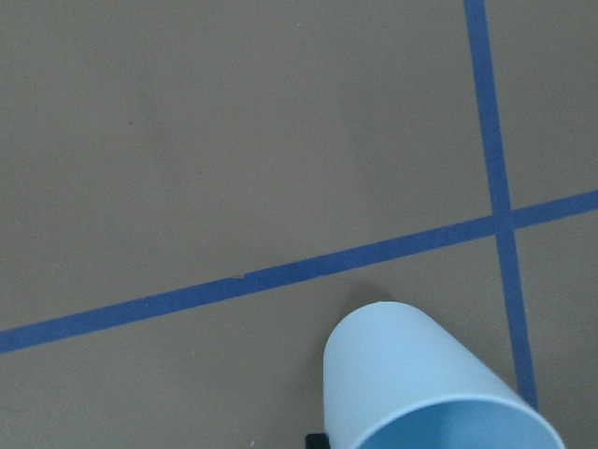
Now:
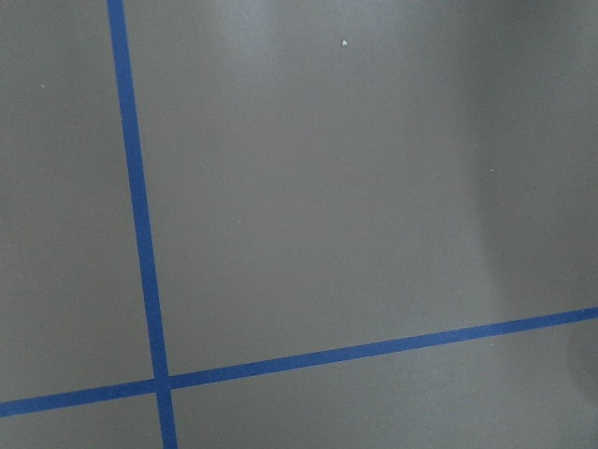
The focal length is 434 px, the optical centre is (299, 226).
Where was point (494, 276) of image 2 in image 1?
out of view
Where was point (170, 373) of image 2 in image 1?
[512, 207]
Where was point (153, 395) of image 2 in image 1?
[493, 236]
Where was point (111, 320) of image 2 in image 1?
[434, 133]
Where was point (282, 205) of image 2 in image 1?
out of view
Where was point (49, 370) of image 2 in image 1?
[359, 211]
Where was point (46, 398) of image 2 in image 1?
[357, 250]
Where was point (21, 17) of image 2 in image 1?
out of view
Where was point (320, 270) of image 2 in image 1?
out of view
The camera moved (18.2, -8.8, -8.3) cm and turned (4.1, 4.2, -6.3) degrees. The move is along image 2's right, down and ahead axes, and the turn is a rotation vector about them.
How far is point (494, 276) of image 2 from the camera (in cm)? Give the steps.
In image 1: out of view, so can't triangulate
Estimated depth ≈ 35.2 cm
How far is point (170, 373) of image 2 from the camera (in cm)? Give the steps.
In image 1: (512, 207)
Lens distortion: small
Corrected for the turn = (512, 207) rotated by (-4.1, -4.2, 6.3) degrees = (473, 259)
Parallax in x = 473 - 170 = 303 px
Pixels from centre = 473 - 299 = 174 px
Depth = (focal length · move right - pixels from centre · move ahead) / parallax = (434 · 18.2 - 174 · (-8.3)) / 303 = (7898.8 - (-1444.2)) / 303 = 9343 / 303 = 30.8 cm
